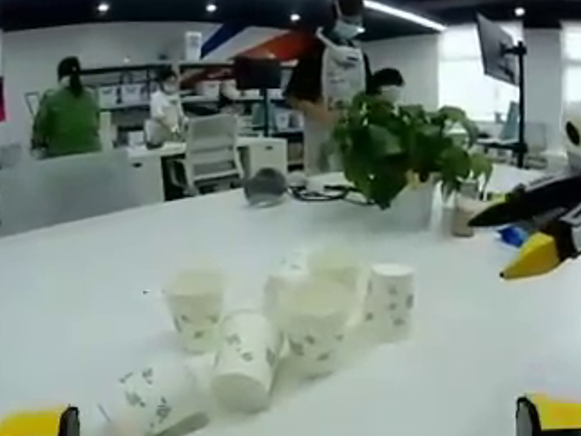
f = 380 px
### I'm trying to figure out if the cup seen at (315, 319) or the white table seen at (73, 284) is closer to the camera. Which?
The closer one is the cup.

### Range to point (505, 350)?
0.393 m from the camera.

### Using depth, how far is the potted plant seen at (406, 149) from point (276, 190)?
Close to 0.433 m.

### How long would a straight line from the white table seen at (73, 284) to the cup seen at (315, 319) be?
approx 0.478 m

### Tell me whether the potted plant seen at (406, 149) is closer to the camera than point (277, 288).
No.

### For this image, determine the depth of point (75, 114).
2.070 m.

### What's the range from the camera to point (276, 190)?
Around 1.086 m.

